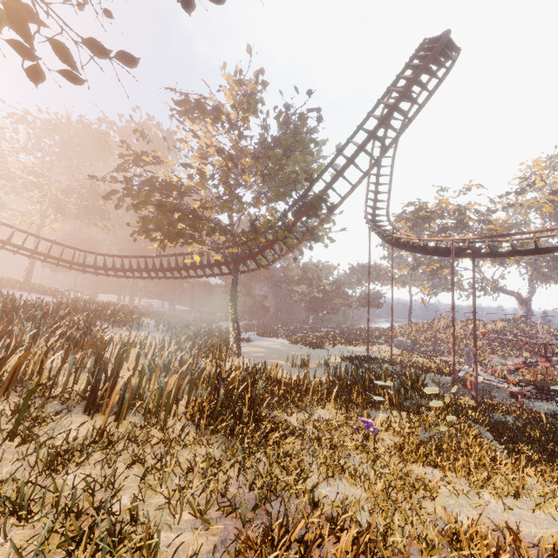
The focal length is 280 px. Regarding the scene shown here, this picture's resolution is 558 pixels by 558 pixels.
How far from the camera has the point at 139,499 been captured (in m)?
3.64

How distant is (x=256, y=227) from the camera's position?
55.3 ft

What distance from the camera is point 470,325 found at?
50.1 meters

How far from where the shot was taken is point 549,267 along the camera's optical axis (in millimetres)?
54438

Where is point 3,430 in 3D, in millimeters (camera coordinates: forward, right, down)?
(4543, -4493, 2463)

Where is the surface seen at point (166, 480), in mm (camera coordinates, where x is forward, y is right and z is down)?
(4148, -1666, 3001)

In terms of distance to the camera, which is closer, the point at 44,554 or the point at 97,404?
the point at 44,554

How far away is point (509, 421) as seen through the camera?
14.4 meters

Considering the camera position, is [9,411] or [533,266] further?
[533,266]

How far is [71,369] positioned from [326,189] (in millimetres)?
14579

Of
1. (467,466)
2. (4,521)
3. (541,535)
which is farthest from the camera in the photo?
(467,466)

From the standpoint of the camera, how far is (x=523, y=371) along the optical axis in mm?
25984

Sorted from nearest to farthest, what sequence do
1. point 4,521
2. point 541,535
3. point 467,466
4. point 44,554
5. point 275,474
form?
point 44,554 → point 4,521 → point 275,474 → point 541,535 → point 467,466

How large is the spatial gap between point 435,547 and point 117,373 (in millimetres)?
7057

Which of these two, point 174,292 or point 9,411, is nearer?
point 9,411

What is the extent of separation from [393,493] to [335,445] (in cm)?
201

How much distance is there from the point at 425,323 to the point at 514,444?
49471 mm

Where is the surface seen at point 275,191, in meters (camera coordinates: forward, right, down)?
(16.03, -0.23, -5.03)

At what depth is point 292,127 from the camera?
20875 millimetres

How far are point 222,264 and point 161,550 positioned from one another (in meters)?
18.8

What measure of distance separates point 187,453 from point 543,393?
76.5 ft

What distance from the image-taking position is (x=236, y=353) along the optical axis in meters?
20.2

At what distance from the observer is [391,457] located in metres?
7.37
